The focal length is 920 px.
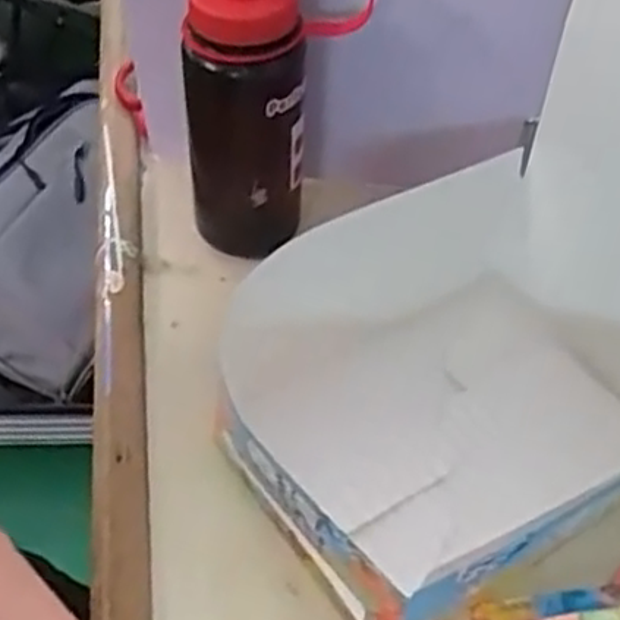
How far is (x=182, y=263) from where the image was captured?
58.5 cm

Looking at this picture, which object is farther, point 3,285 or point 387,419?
point 3,285

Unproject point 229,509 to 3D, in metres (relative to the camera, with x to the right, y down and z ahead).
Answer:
(-0.042, 0.102, 0.465)

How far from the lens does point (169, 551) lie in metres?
0.454

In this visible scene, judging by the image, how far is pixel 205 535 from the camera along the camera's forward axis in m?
0.458

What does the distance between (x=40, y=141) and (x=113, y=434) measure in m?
0.893

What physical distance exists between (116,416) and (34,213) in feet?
2.835

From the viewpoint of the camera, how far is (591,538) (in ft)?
1.487

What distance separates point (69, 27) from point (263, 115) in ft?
4.074

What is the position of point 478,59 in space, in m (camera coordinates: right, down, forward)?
(0.095, -0.141, 0.530)

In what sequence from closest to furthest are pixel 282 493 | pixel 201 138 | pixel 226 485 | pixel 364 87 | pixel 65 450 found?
pixel 282 493
pixel 226 485
pixel 201 138
pixel 364 87
pixel 65 450

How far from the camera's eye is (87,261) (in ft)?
4.165

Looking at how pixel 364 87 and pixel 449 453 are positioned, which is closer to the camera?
pixel 449 453

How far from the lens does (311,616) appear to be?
429mm

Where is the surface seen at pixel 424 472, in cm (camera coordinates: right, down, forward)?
(6.0, 8.6, 48.3)

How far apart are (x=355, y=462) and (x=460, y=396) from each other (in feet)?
0.227

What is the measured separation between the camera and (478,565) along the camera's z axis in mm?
364

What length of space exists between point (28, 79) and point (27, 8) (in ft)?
0.428

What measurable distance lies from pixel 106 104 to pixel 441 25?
0.890 feet

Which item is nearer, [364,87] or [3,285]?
[364,87]

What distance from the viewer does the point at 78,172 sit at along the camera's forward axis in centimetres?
128.1

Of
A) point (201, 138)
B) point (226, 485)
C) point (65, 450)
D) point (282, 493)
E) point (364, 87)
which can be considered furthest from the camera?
point (65, 450)

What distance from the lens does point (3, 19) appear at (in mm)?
1679
